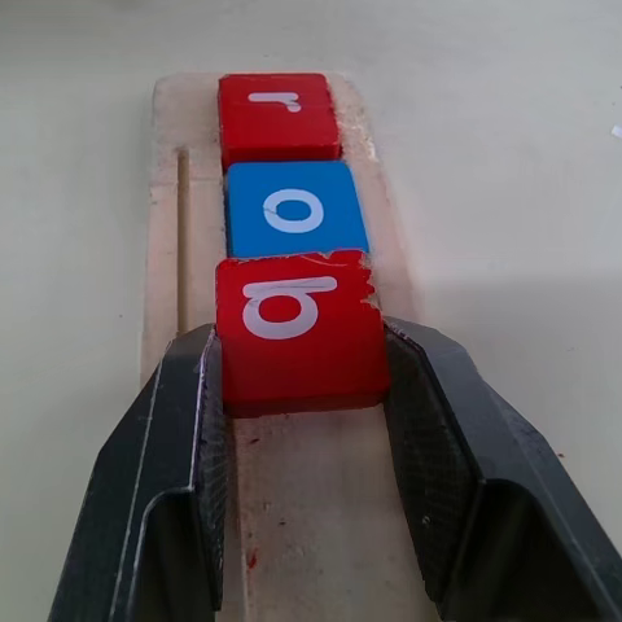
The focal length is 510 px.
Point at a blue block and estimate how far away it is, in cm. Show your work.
Pixel: (289, 207)
Edges: (227, 211), (359, 206)
Span in pixels = √((359 − 227)² + (211 − 206)²) = 132 px
Actual span ≈ 3.1 cm
Depth = focal length × actual span / span in pixels = 510 × 3.1 / 132 = 12.0 cm
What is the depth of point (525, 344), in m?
0.11
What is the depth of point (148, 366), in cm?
10.8
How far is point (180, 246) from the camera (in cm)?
12.1
